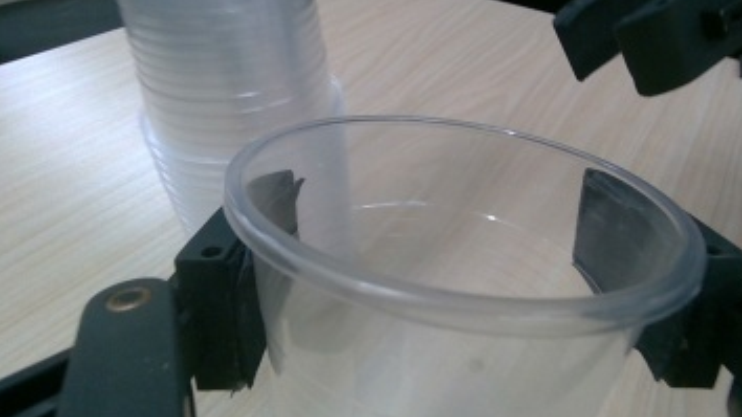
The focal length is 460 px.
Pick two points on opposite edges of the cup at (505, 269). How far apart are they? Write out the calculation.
True size ≈ 6.8 cm
Edge pixels: (256, 269), (703, 269)
Size in pixels = 703 - 256 = 447 px
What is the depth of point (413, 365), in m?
0.061
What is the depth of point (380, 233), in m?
0.156
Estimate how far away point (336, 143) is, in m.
0.128
